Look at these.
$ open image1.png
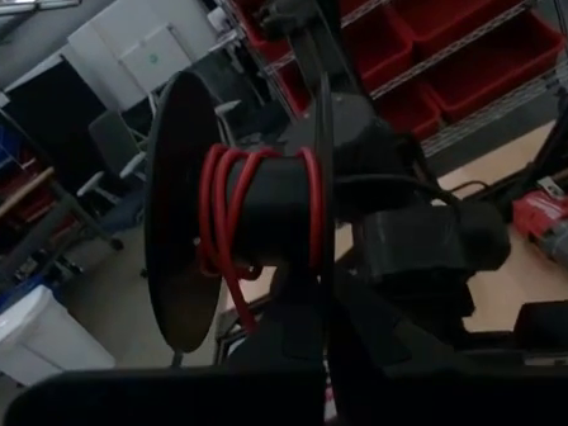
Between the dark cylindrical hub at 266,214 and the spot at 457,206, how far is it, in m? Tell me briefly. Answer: approx 0.12 m
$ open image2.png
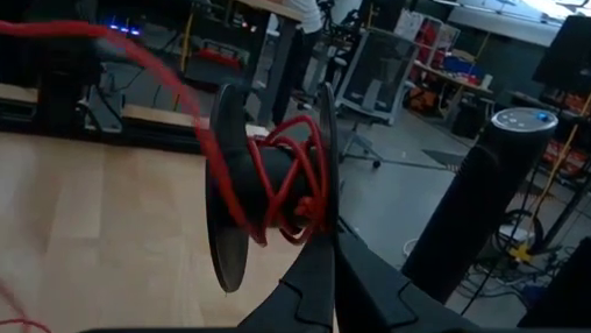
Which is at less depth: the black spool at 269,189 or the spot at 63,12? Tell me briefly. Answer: That would be the black spool at 269,189.
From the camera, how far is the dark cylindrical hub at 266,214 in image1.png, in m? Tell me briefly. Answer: Approximately 0.11 m.
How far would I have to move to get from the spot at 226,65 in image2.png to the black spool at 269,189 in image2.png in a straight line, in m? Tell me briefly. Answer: approx 3.31 m
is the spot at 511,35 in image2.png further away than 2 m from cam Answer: yes
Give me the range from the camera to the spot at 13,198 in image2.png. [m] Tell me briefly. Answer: Approximately 0.39 m.
